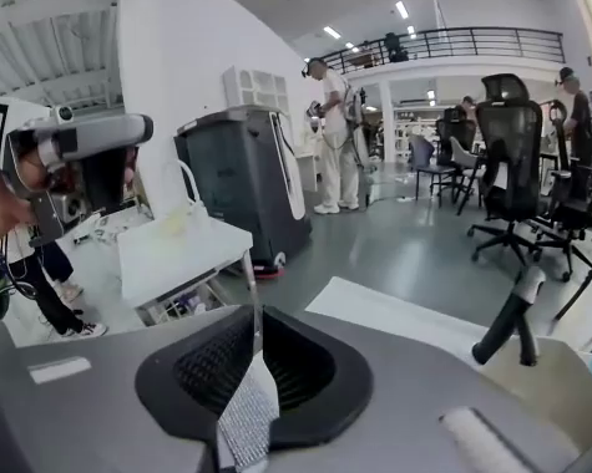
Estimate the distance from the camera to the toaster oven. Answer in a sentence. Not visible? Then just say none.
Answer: none
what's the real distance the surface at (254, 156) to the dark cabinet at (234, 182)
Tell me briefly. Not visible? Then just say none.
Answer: approx 18 cm
